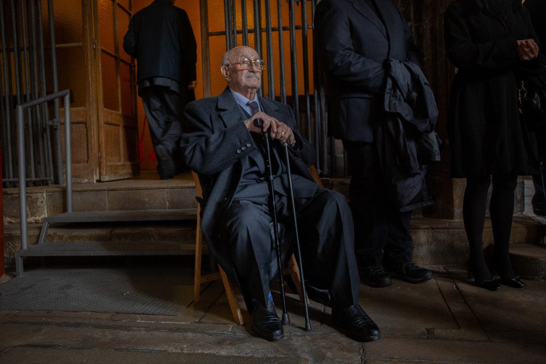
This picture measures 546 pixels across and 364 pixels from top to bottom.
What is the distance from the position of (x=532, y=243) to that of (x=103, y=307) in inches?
107

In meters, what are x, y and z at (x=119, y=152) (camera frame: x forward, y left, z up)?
(4.64, 1.67, 0.32)

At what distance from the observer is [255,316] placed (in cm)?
197

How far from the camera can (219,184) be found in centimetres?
211

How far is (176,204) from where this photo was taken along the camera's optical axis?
348 cm

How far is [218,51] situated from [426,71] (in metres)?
1.88

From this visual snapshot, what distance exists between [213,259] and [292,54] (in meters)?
1.89

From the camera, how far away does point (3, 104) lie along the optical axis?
4.18m

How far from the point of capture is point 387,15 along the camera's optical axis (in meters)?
2.61

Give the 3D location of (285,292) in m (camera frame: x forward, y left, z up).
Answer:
(2.46, -0.07, -0.64)

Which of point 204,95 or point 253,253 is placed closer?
point 253,253

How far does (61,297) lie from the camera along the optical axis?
8.25ft

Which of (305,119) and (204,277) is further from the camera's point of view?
(305,119)

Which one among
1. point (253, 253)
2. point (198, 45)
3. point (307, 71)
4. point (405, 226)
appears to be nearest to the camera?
point (253, 253)

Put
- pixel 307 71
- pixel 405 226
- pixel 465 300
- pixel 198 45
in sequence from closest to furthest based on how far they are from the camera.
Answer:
pixel 465 300, pixel 405 226, pixel 307 71, pixel 198 45

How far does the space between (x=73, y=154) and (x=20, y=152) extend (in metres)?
1.18

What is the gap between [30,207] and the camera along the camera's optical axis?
3.59 m

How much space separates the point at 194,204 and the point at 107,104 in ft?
6.01

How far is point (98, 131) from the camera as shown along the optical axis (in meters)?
4.25

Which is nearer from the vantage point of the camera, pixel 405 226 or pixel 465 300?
pixel 465 300

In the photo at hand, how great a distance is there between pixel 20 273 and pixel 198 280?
59.2 inches

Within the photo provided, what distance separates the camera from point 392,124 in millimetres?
2480

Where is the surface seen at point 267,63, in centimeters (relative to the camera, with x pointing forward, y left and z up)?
(368, 5, 103)
